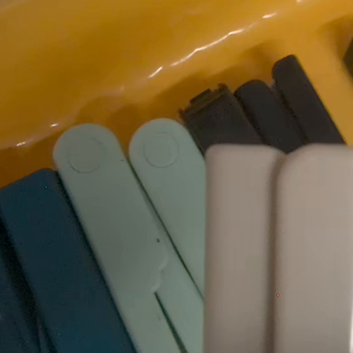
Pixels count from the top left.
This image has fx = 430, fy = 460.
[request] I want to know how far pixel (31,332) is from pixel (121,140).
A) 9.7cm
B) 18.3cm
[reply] A
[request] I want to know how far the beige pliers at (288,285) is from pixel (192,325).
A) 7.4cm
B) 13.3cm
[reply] B
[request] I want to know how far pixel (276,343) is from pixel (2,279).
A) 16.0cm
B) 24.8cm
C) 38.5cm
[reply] A
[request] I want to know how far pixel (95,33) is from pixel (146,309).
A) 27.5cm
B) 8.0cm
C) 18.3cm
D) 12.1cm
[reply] D
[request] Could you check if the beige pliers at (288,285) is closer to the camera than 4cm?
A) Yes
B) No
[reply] B
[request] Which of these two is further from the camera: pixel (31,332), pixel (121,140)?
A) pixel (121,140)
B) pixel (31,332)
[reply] A
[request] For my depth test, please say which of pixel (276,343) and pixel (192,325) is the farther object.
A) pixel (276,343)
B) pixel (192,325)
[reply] B
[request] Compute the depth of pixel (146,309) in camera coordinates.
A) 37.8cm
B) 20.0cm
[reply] B
